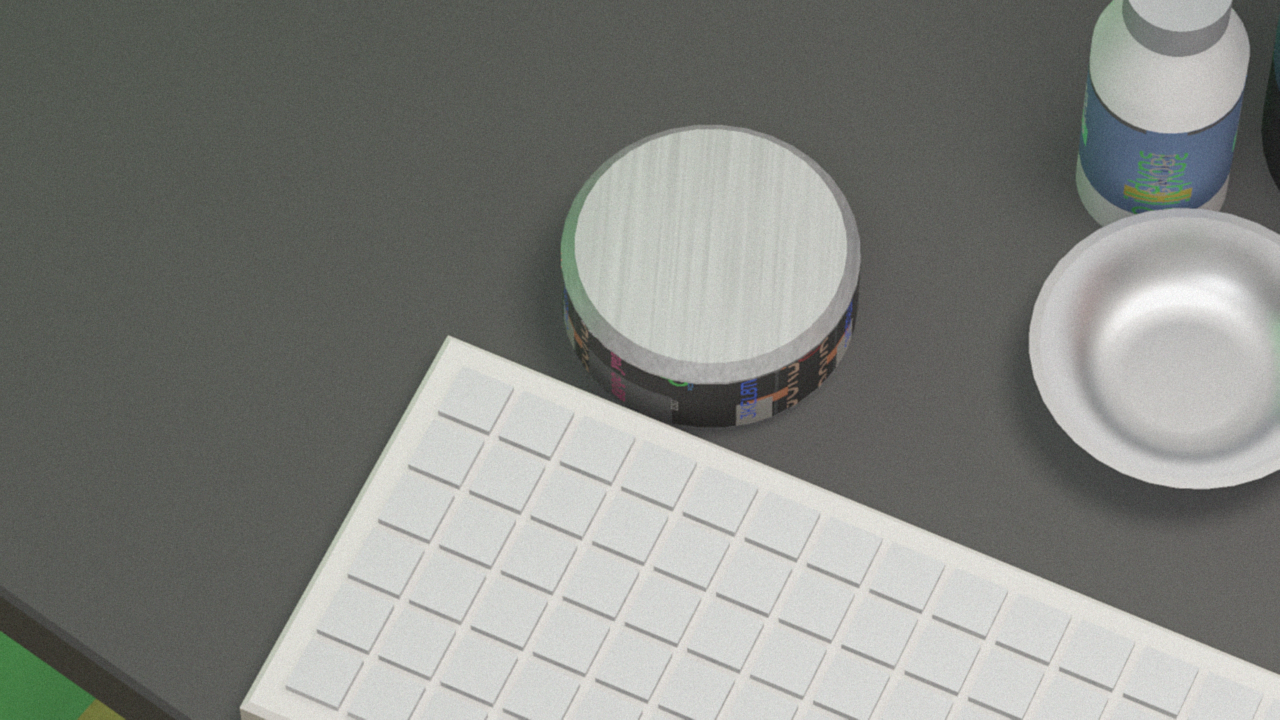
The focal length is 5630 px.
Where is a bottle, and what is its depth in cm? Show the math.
Pixel: (1161, 107)
Edge pixels: (1084, 103), (1238, 122)
Size in the image = √((1238 − 1084)² + (122 − 103)²) = 155 px
Physical size ≈ 4.4 cm
Depth = focal length × physical size ÷ size in the image = 5630 × 4.4 ÷ 155 = 159.8 cm
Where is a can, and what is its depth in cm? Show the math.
Pixel: (710, 276)
Edge pixels: (711, 125), (711, 428)
Size in the image = 428 − 125 = 303 px
Physical size ≈ 8.8 cm
Depth = focal length × physical size ÷ size in the image = 5630 × 8.8 ÷ 303 = 163.5 cm
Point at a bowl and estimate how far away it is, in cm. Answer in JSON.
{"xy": [1167, 347], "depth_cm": 160.9}
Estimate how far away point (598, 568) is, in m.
1.56
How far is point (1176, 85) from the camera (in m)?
1.56
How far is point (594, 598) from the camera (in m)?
1.56
